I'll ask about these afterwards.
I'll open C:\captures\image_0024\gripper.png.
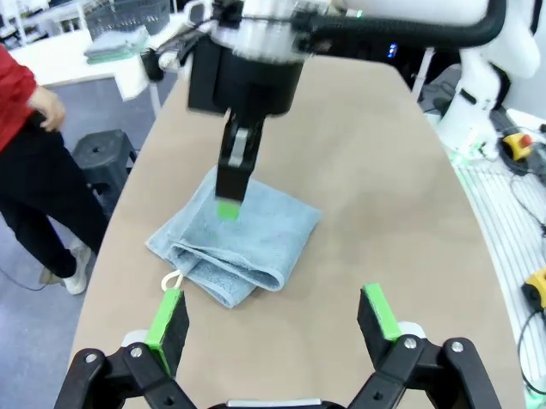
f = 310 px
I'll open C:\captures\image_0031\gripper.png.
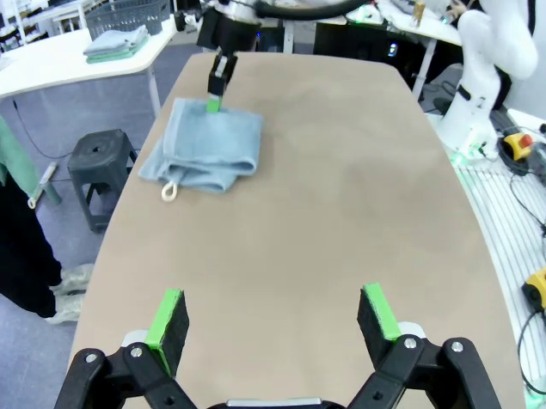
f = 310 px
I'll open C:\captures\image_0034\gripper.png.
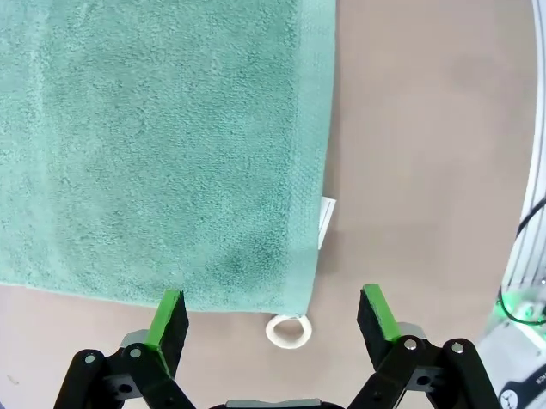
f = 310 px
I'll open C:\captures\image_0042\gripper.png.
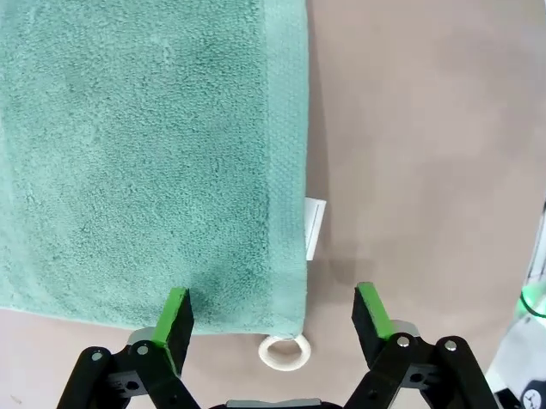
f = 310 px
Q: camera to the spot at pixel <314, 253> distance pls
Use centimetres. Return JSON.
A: {"estimate_cm": 15.1}
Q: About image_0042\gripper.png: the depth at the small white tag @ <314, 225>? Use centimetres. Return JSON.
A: {"estimate_cm": 14.6}
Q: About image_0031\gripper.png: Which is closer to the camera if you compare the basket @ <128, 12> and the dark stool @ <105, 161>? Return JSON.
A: {"estimate": "basket"}
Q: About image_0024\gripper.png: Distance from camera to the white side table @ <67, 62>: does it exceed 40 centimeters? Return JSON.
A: {"estimate": true}
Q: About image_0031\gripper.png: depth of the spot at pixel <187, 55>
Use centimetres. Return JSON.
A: {"estimate_cm": 284.1}
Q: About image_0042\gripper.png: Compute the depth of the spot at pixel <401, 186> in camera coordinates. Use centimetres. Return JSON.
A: {"estimate_cm": 13.9}
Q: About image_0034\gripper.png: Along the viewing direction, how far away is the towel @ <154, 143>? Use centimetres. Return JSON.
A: {"estimate_cm": 15.9}
